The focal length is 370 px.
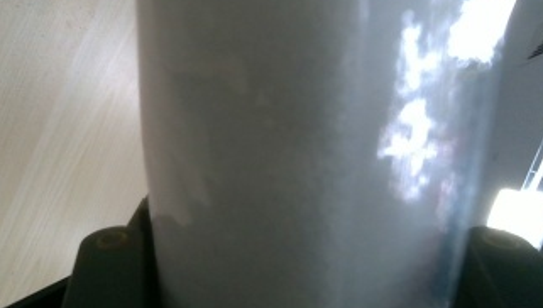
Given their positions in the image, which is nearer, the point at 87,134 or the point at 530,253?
the point at 530,253

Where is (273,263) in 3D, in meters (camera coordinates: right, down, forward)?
(0.000, 0.019, 0.063)

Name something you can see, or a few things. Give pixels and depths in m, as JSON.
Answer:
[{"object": "bag", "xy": [296, 158], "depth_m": 0.058}]

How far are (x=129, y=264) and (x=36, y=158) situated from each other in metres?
0.21

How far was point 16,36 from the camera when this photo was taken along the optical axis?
17.3 centimetres

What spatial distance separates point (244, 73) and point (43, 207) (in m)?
0.27

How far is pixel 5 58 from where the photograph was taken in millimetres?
173

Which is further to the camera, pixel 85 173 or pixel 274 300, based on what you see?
pixel 85 173

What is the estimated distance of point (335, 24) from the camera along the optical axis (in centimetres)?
5.3

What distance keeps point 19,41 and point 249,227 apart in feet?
0.60

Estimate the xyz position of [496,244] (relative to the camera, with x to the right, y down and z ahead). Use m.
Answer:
(0.046, 0.018, 0.078)

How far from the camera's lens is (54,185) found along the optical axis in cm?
26.6

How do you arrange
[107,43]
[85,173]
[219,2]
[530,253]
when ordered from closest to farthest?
[219,2]
[530,253]
[107,43]
[85,173]

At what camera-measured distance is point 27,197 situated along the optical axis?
0.24 metres

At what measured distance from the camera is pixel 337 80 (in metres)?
0.06

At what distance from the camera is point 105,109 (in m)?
0.29

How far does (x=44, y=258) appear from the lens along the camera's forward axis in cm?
29.3
